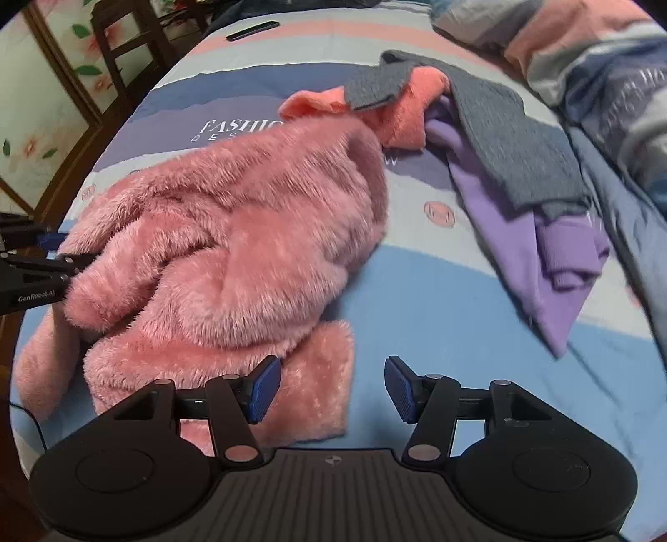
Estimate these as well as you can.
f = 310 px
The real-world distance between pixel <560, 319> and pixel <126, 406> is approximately 33.2 centimeters.
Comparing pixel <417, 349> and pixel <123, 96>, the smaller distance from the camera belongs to pixel <417, 349>.
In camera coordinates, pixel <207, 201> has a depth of 19.2 centimeters.
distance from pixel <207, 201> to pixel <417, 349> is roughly 20.3 centimeters
